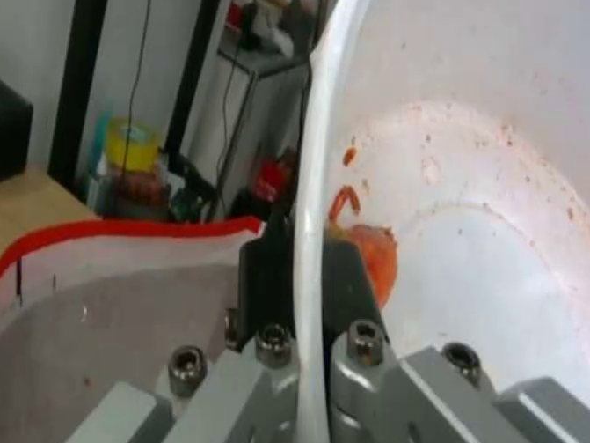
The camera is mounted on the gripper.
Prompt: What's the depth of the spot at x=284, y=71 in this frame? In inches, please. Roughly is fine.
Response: 80 inches

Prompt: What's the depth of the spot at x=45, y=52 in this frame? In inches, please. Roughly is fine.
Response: 32 inches

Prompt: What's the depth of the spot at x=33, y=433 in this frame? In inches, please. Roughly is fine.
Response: 8 inches

